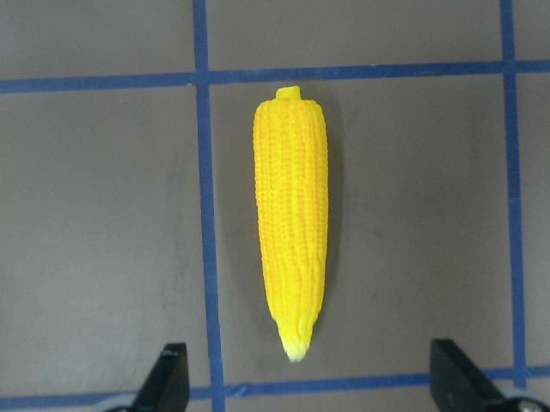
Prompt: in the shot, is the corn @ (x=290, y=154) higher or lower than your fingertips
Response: The corn @ (x=290, y=154) is higher in the shot.

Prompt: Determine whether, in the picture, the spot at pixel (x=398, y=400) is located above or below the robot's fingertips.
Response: The spot at pixel (x=398, y=400) appears below the robot's fingertips in the picture.

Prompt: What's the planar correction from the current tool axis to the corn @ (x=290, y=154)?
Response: Go 4mm left and 81mm up.

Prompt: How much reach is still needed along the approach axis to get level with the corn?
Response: 107mm.

